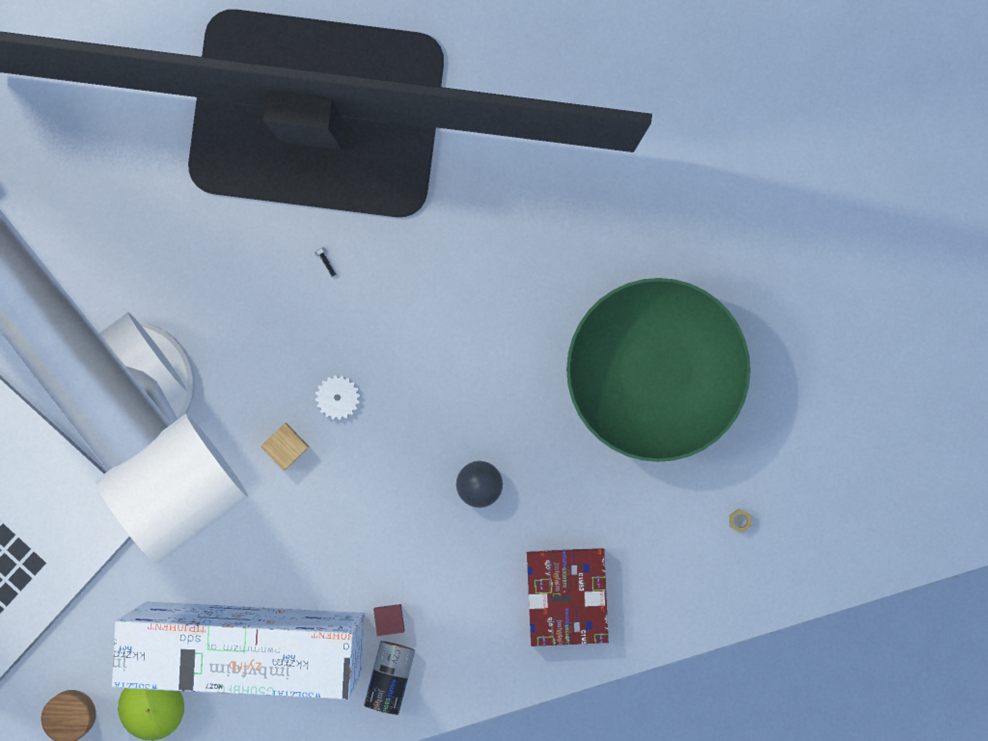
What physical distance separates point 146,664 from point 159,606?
0.216 metres

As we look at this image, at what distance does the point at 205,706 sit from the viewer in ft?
10.811

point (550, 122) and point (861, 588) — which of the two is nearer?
point (550, 122)

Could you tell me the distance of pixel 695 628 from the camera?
3296 mm

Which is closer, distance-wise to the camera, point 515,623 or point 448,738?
point 515,623

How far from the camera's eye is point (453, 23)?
10.820 ft

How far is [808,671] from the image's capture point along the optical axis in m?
3.956

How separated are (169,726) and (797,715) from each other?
0.945 m

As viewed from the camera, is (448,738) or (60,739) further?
(448,738)

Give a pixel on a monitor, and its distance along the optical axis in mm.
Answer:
[318, 113], 3017 mm

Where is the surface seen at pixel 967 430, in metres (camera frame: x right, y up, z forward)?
(0.432, -0.055, 3.296)

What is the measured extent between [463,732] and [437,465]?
0.729 meters

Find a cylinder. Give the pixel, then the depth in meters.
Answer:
[68, 716], 3.244 meters

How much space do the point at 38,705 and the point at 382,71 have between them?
0.659 meters

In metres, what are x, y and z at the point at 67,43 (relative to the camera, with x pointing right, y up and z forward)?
(-0.339, 0.259, 2.865)

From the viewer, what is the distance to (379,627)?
3.271 metres

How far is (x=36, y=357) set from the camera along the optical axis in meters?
3.020

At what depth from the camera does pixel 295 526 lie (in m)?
3.296

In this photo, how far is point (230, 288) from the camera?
129.80 inches
